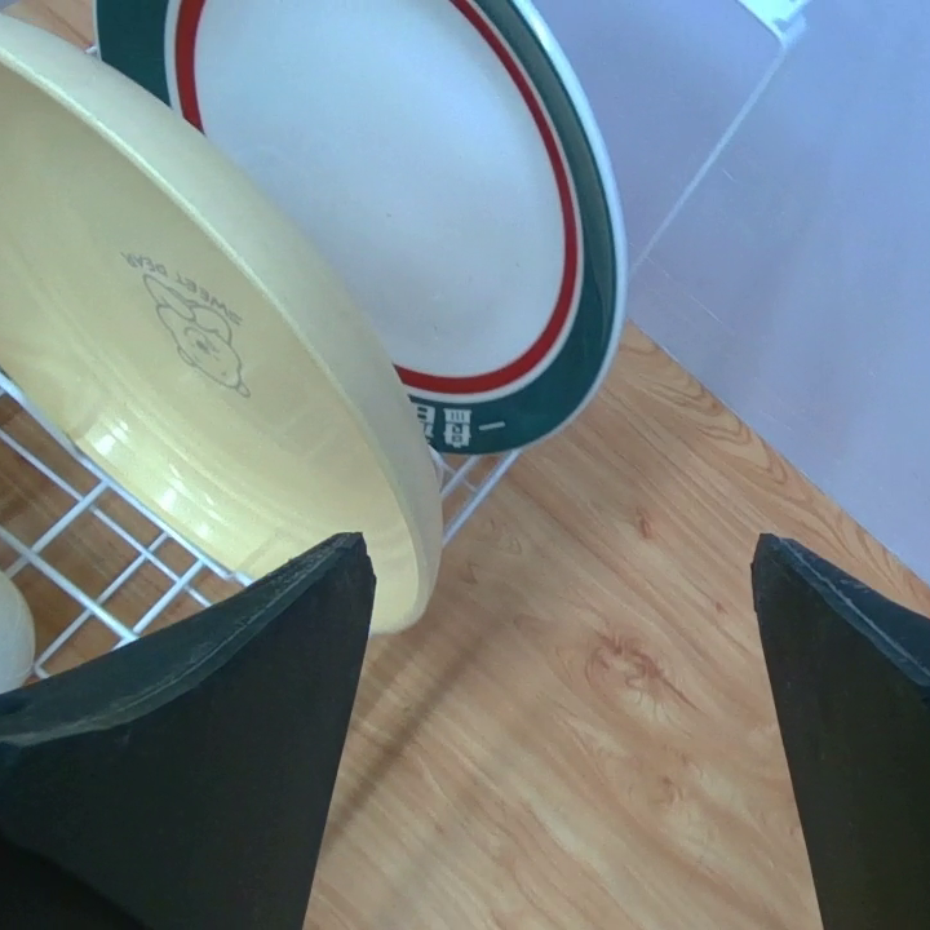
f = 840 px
Prompt: From the tips of the fingers, how far forward along the approach axis is the green-rimmed plate near (397, 107)?
A) 25.2 inches
B) 12.9 inches
C) 6.6 inches
Response: C

Prompt: From the tips of the fingers, how far forward along the approach axis is the pale yellow plate near (149, 299)?
A) 4.3 inches
B) 12.2 inches
C) 7.2 inches
D) 2.5 inches
Response: A

Prompt: Does the end effector need a leftward or rightward shift to align with the green-rimmed plate near (397, 107)?
A) right
B) left
Response: B

Prompt: Which way must you shift to be aligned with the pale yellow plate near (149, 299): left or right?
A) right
B) left
Response: B

